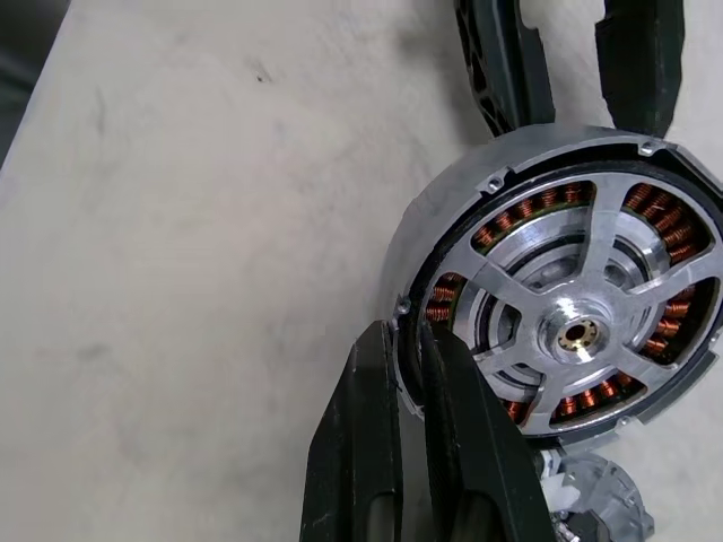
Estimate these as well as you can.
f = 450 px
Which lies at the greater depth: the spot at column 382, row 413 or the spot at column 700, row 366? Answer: The more distant is the spot at column 700, row 366.
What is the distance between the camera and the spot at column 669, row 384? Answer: Roughly 11.4 centimeters.
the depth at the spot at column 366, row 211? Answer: Looks like 16.7 centimeters.
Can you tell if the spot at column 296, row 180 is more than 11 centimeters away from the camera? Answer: Yep
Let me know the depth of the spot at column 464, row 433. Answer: 6.6 centimeters.
